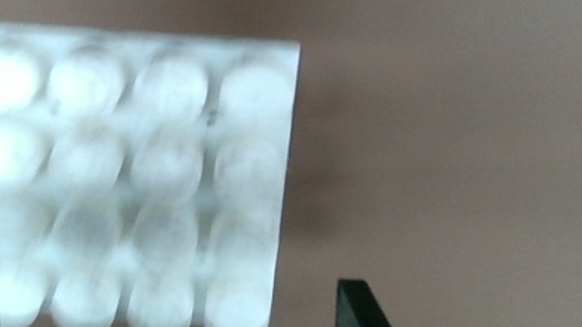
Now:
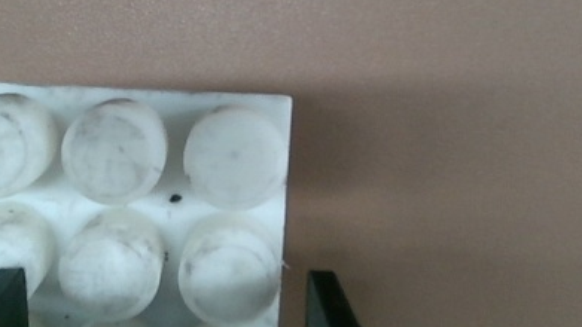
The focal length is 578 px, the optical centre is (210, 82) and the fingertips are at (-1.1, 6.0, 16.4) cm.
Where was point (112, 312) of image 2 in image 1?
[167, 200]
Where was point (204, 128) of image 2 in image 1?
[234, 79]
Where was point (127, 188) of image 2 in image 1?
[179, 118]
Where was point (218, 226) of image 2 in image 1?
[241, 145]
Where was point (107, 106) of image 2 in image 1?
[166, 61]
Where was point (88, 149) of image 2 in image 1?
[152, 92]
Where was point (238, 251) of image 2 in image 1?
[256, 163]
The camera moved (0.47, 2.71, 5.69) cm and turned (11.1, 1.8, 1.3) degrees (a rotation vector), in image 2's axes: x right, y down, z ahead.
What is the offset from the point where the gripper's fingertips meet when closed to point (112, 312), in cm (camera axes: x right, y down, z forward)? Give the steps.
Same point in image 1: (167, 200)
Lens distortion: small
Corrected for the turn = (167, 200) rotated by (-11.1, -1.8, -1.3) degrees = (150, 325)
Parallax in x = 150 - 112 = 38 px
Pixels from centre = 150 - 210 = -60 px
Depth = (focal length * move right - pixels from centre * move ahead) / parallax = (578 * 0.47 - (-60) * 5.69) / 38 = (271.66 - (-341.4)) / 38 = 613.06 / 38 = 16.1 cm
Right of the camera = (x - centre x) * depth / focal length = (112 - 210) * 16.1 / 578 = -2.7 cm
Down from the camera = (y - centre y) * depth / focal length = (312 - 82) * 16.1 / 578 = 6.4 cm
From the fingertips = (right, down, depth) - fingertips = (-2.7, 6.4, 16.1) - (-1.1, 6.0, 16.4) = (-1.6, 0.4, -0.3) cm
Would the fingertips close on that exact spot? yes
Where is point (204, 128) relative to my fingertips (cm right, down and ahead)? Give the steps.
Same point in image 1: (234, 79)
Lens distortion: small
Corrected for the turn = (234, 79) rotated by (-11.1, -1.8, -1.3) degrees = (217, 192)
Parallax in y = 192 - 128 = 64 px
Pixels from centre = 192 - 82 = 110 px
Depth = (focal length * move down - pixels from centre * move ahead) / parallax = (578 * 2.71 - 110 * 5.69) / 64 = (1566.38 - 625.9) / 64 = 940.48 / 64 = 14.7 cm
Right of the camera = (x - centre x) * depth / focal length = (204 - 210) * 14.7 / 578 = -0.2 cm
Down from the camera = (y - centre y) * depth / focal length = (128 - 82) * 14.7 / 578 = 1.2 cm
From the fingertips = (right, down, depth) - fingertips = (-0.2, 1.2, 14.7) - (-1.1, 6.0, 16.4) = (0.9, -4.8, -1.7) cm
Would the fingertips close on that exact spot? no
